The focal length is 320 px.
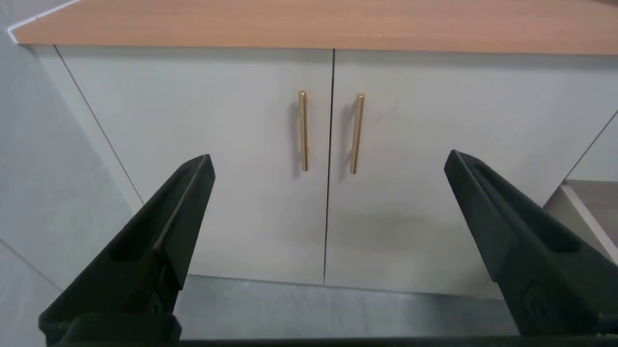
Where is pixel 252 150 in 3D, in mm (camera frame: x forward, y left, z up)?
(507, 87, 40)

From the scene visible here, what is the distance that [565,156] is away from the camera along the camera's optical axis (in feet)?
1.545

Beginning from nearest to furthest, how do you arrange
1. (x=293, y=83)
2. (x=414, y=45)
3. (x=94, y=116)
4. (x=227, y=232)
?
1. (x=414, y=45)
2. (x=293, y=83)
3. (x=94, y=116)
4. (x=227, y=232)

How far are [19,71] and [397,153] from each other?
1.717 feet

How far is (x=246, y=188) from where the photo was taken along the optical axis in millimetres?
571

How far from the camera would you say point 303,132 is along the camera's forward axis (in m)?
0.433

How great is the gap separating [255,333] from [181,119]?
1.979 ft

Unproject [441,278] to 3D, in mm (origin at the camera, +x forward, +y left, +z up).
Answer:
(745, -313, -237)

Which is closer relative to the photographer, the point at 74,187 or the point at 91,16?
the point at 91,16

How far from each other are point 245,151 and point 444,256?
1.559ft

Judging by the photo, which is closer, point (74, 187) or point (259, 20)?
point (259, 20)

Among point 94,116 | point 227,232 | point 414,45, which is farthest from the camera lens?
point 227,232

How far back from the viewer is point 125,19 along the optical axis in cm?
42.1

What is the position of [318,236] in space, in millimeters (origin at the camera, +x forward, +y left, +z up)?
(659, -22, -123)

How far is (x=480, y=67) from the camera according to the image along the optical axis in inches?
15.07

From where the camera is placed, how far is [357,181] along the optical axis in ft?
1.764

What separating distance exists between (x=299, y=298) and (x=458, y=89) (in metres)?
0.687

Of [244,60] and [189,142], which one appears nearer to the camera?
[244,60]

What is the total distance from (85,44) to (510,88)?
0.529 m

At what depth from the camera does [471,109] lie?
42.5 cm

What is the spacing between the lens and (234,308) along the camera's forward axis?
0.862 metres

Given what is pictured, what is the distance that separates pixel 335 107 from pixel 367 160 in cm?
10.9

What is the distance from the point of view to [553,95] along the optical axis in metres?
0.403
